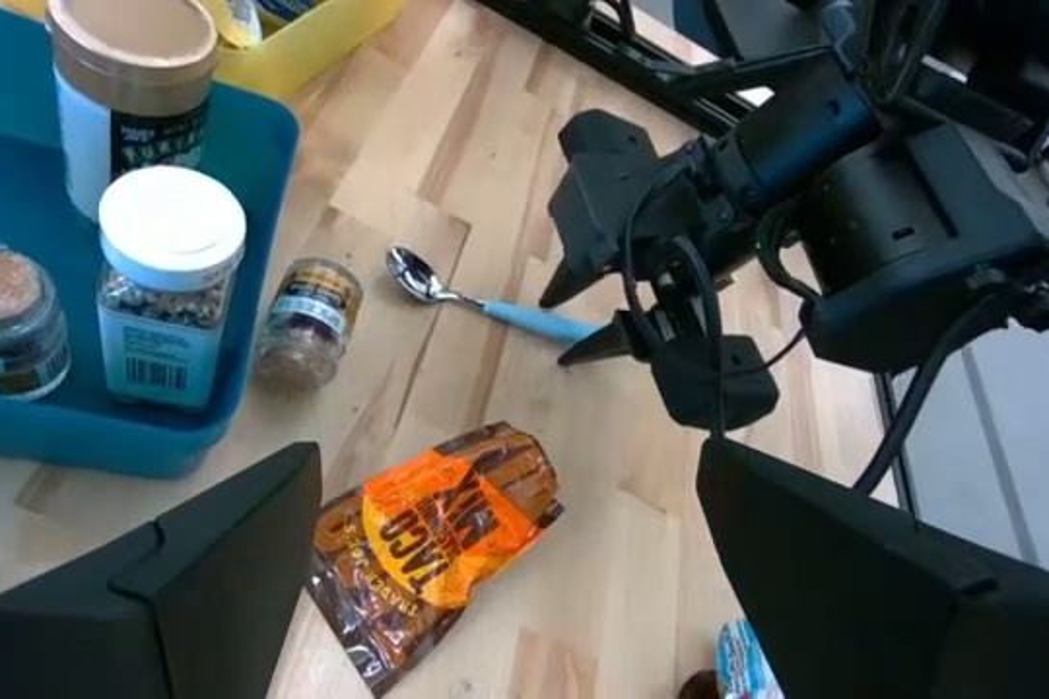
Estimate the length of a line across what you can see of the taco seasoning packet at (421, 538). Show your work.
Actual size ≈ 12.0 cm
Edges: (331, 622), (531, 437)
Size in the image = √((531 − 331)² + (622 − 437)²) = 272 px
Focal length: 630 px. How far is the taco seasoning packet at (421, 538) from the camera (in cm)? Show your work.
Distance from the camera = focal length × actual size ÷ size in the image = 630 × 12.0 ÷ 272 = 27.8 cm
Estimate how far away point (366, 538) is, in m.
0.28
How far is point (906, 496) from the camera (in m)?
0.46
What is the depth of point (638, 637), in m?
0.31
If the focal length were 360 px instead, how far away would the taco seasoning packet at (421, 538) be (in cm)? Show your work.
Distance from the camera = focal length × actual size ÷ size in the image = 360 × 12.0 ÷ 272 = 15.9 cm
